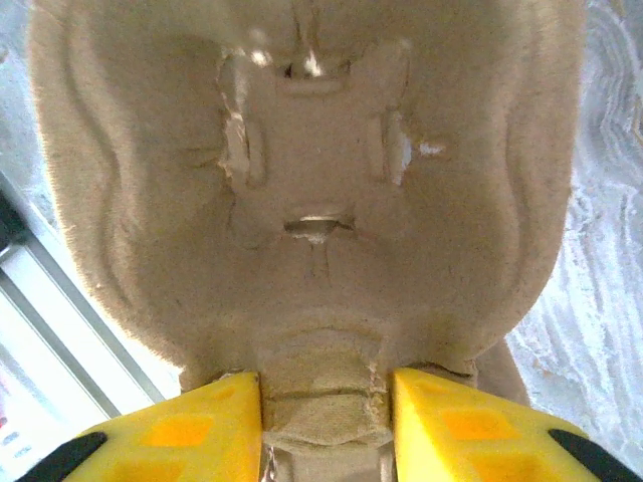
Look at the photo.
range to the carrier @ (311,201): 12.3 cm
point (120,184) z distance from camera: 8.1 cm
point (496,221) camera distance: 8.4 cm
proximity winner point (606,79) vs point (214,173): point (214,173)
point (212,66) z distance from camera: 9.9 cm
